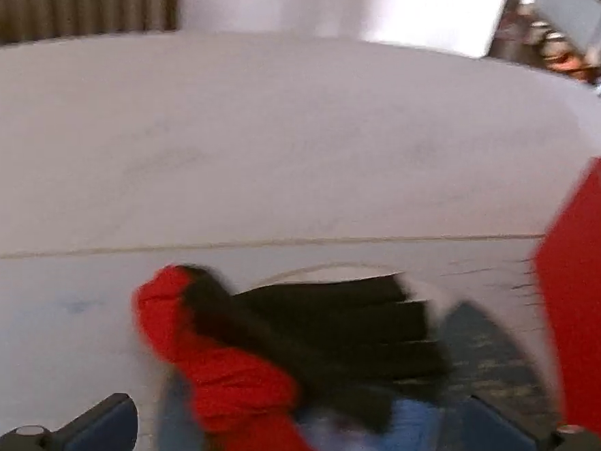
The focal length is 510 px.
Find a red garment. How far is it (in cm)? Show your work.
Position in the image: (243, 398)
Edge pixels: (215, 437), (294, 381)
Span in the image = √((294 - 215)² + (437 - 381)²) = 97 px
Physical span ≈ 4.6 cm
Depth = focal length × physical span / span in the image = 510 × 4.6 / 97 = 24.2 cm
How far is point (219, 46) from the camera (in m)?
0.493
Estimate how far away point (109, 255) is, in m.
0.324
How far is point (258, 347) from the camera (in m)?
0.236
